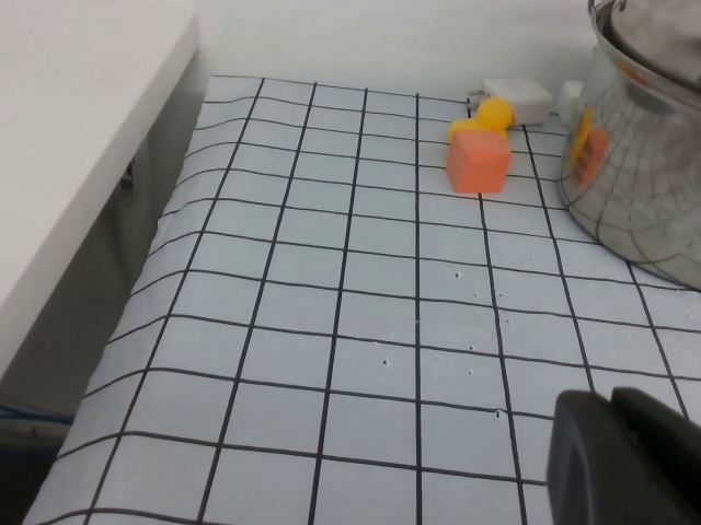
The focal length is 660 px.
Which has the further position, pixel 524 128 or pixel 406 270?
pixel 524 128

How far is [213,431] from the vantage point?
329 mm

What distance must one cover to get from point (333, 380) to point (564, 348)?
0.142 m

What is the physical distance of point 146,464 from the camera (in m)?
0.312

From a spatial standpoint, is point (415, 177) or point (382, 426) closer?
point (382, 426)

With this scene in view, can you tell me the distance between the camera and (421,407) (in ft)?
1.156

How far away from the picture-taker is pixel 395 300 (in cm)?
41.6

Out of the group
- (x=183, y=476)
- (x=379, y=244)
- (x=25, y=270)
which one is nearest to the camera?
(x=183, y=476)

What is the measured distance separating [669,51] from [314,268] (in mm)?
251

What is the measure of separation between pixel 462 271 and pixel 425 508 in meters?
0.180

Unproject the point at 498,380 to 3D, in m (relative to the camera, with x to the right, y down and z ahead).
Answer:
(0.086, 0.061, 0.372)

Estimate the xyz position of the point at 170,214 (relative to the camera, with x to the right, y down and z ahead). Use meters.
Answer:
(-0.129, -0.042, 0.486)

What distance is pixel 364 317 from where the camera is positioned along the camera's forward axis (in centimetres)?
40.1

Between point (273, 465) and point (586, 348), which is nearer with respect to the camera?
point (273, 465)

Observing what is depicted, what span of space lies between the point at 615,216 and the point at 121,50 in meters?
0.442

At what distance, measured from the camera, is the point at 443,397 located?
0.359m

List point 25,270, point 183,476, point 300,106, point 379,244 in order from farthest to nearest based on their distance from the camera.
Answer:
point 300,106
point 379,244
point 25,270
point 183,476

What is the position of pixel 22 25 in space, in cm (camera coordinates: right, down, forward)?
(-30.3, -23.1, 62.4)

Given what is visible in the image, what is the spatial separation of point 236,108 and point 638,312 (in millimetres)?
379

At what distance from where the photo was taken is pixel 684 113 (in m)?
0.388

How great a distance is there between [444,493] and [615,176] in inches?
10.08

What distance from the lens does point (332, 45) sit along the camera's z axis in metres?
0.646

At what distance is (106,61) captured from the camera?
579 mm
